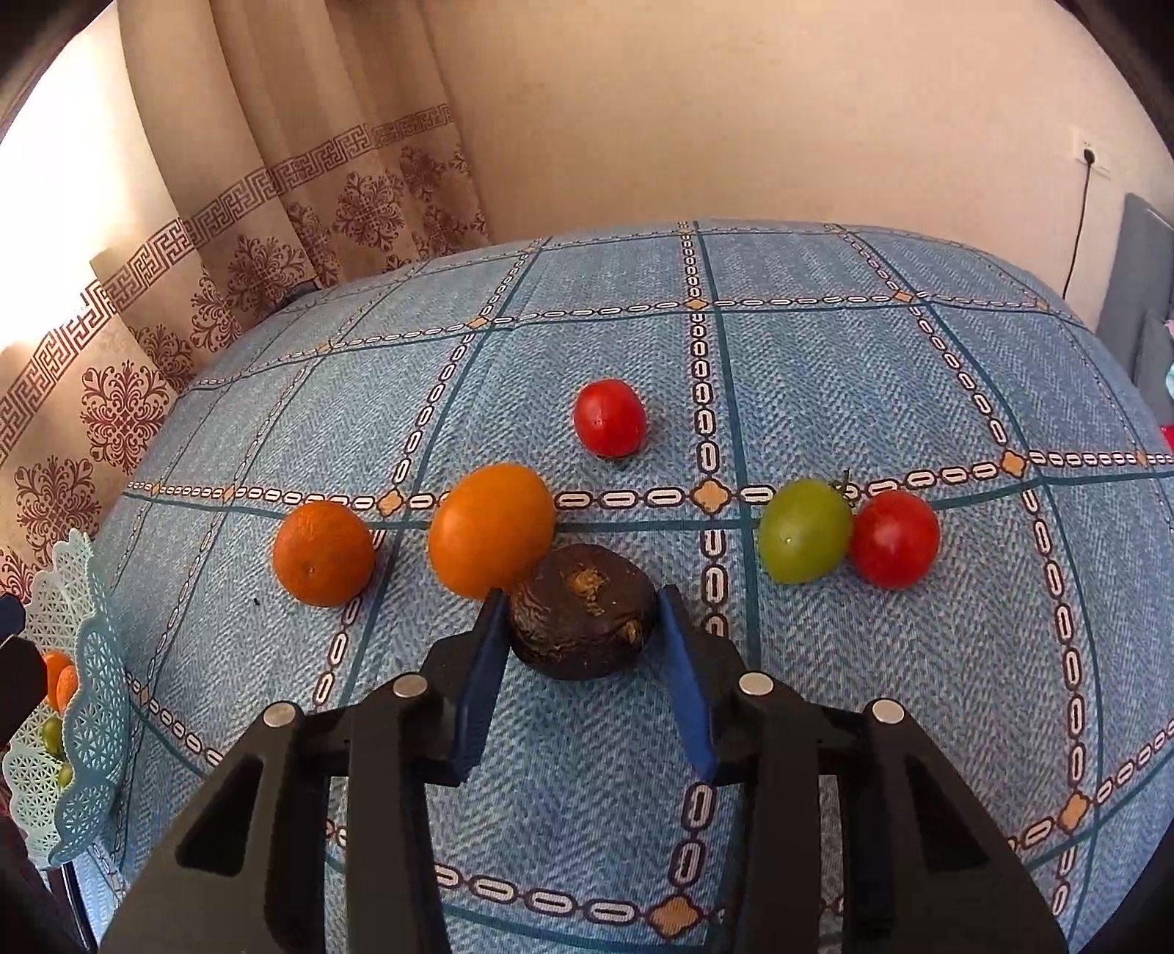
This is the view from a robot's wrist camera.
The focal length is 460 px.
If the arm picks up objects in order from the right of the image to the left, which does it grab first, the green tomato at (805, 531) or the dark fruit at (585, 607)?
The green tomato
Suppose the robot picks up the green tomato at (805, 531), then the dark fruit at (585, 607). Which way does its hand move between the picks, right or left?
Left
